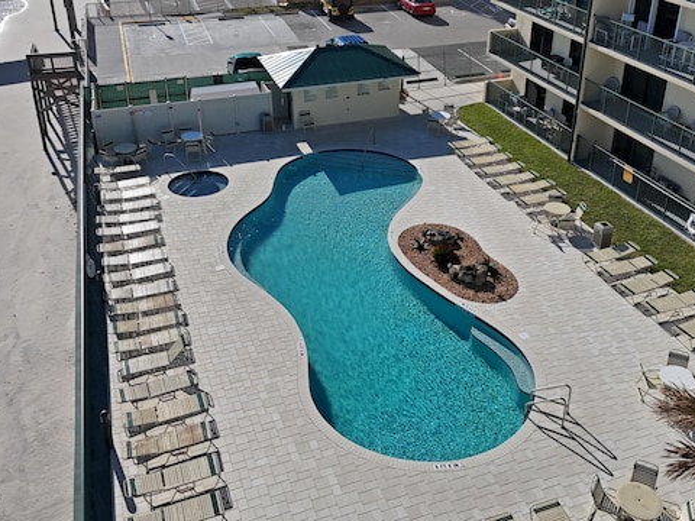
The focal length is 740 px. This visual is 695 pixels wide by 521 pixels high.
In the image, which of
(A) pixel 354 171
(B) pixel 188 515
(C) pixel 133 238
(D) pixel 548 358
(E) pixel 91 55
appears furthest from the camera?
(E) pixel 91 55

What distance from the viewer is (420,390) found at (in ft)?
64.8

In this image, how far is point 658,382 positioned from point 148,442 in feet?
41.5

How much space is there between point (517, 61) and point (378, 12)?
22.0 metres

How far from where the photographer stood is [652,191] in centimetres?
2712

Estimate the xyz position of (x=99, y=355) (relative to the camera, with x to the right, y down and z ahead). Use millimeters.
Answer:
(-6766, 2585, 20477)

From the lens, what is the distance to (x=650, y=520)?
1499 centimetres

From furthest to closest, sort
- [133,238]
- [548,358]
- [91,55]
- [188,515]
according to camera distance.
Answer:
[91,55], [133,238], [548,358], [188,515]

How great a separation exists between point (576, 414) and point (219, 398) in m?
8.98

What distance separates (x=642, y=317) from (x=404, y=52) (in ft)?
90.3

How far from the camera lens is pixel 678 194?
87.8ft

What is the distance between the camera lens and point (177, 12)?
175ft

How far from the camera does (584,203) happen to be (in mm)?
27582

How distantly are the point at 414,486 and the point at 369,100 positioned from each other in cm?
2172

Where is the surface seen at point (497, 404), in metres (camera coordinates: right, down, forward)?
(3.89, 3.74, 19.24)

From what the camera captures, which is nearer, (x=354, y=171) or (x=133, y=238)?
(x=133, y=238)

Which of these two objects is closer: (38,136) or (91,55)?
(38,136)

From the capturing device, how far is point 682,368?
18557mm

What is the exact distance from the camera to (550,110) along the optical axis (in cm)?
3342

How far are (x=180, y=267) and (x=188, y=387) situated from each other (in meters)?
6.27

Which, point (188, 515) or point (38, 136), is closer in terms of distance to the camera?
point (188, 515)

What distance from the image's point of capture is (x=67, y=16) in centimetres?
5187

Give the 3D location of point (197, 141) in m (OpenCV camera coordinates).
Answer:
(-6.24, -4.98, 31.20)
